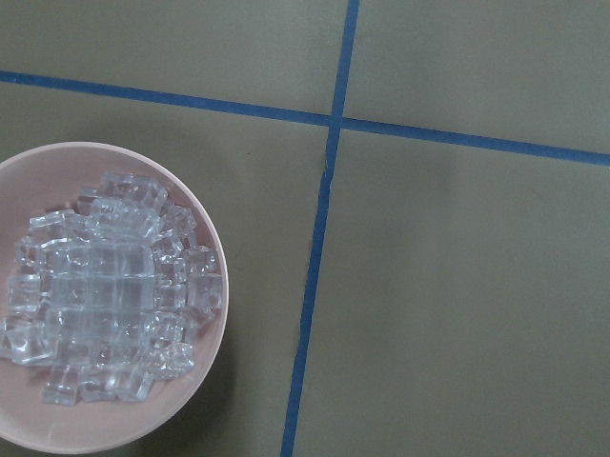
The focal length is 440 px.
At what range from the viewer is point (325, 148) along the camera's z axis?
0.388 meters

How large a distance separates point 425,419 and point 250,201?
0.239 m

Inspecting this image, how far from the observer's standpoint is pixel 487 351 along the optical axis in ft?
1.235

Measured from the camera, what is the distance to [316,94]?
391 mm

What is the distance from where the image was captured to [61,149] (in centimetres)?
29.3

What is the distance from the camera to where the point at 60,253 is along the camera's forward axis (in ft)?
1.082

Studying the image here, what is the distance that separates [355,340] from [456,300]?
0.307 feet

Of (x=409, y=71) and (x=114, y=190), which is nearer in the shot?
(x=114, y=190)

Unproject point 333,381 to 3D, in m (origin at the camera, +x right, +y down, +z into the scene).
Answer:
(0.023, 0.132, 0.377)

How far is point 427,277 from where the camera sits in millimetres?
381

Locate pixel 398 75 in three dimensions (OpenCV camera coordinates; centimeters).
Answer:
(8.2, -13.4, 39.1)

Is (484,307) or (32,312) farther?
(484,307)

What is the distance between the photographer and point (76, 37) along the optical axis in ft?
1.303

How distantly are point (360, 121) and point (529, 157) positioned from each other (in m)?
0.151

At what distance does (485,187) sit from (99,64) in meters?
0.360

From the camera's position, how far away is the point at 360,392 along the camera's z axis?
37.6 centimetres

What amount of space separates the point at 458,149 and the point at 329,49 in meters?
0.146

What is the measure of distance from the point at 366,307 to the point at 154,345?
174mm

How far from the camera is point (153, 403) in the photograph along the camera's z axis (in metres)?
0.320

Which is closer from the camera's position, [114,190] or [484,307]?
[114,190]

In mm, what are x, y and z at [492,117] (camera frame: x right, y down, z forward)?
(164, -96, 388)
